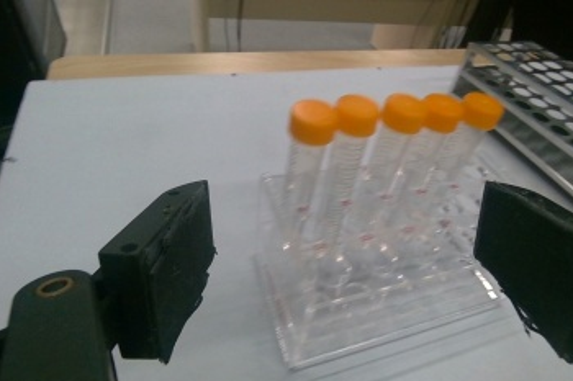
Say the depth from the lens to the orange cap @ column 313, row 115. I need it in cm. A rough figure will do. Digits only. 15
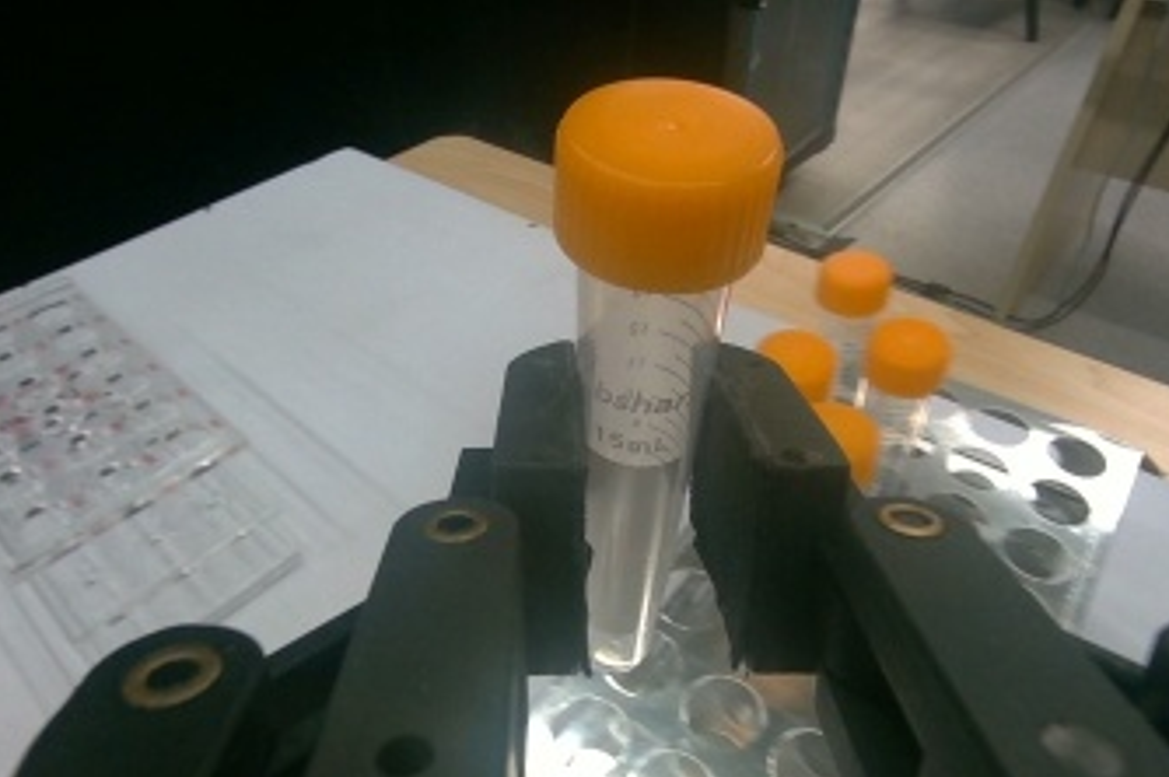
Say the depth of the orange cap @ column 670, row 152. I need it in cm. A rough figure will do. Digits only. 6
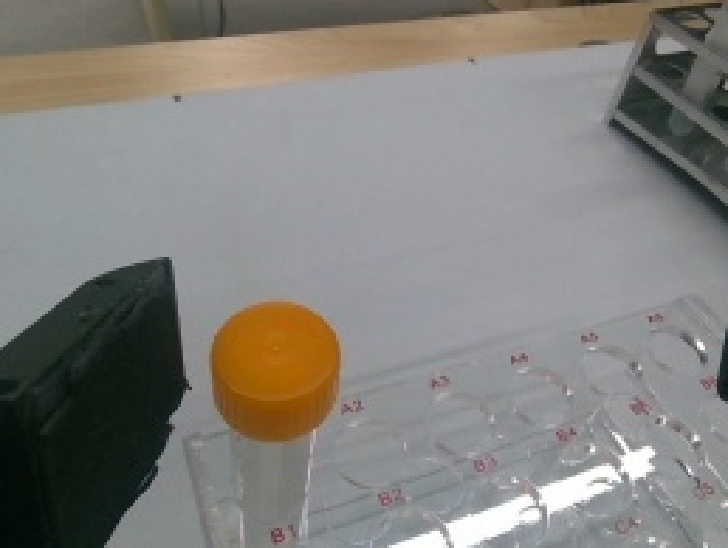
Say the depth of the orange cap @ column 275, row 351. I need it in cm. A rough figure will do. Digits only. 10
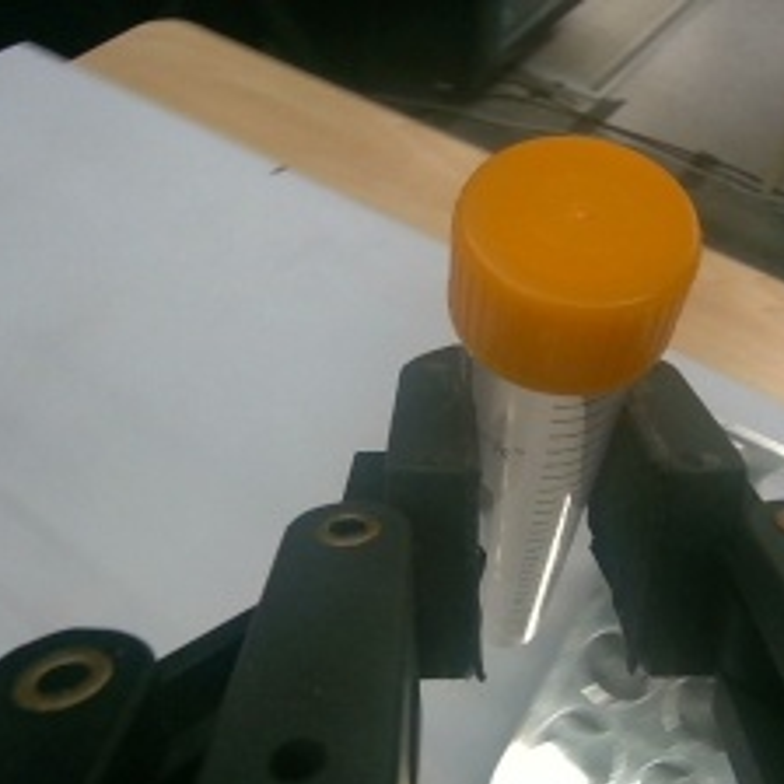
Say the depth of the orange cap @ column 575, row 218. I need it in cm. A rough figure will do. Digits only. 6
